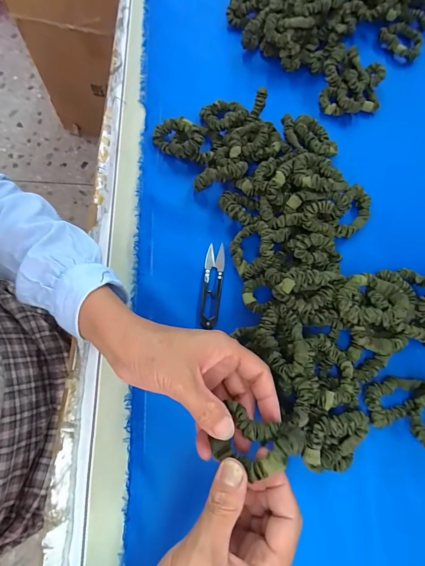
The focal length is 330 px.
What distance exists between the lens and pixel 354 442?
32.5 centimetres

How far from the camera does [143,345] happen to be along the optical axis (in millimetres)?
252

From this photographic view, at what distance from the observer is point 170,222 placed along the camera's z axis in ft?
1.33

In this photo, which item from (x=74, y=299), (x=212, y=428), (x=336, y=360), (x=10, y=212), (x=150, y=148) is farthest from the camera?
(x=150, y=148)

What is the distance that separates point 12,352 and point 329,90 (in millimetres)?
534

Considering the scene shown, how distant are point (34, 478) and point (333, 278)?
0.40 metres

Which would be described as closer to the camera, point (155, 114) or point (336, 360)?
point (336, 360)

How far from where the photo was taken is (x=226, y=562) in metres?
0.21

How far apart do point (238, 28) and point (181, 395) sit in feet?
1.79

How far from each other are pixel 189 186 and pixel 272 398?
11.08 inches

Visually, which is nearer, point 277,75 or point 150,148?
point 150,148

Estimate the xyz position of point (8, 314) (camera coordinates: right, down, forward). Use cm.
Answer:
(-25.0, 3.9, 40.4)

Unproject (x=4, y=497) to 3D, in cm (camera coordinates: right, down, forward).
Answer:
(-21.8, 22.6, 34.8)

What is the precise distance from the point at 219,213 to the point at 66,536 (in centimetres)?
37.0

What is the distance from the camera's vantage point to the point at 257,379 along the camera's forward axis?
0.28 meters

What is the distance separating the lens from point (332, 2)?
1.518 ft

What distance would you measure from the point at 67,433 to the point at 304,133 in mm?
444

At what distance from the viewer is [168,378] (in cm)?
24.2

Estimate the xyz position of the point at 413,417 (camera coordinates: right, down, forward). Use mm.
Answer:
(201, 135, 331)

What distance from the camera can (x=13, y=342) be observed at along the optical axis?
38.7 centimetres

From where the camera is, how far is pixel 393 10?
506mm

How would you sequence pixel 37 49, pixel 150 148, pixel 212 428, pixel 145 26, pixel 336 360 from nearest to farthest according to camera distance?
pixel 212 428 → pixel 336 360 → pixel 150 148 → pixel 145 26 → pixel 37 49

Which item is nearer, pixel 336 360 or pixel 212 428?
pixel 212 428
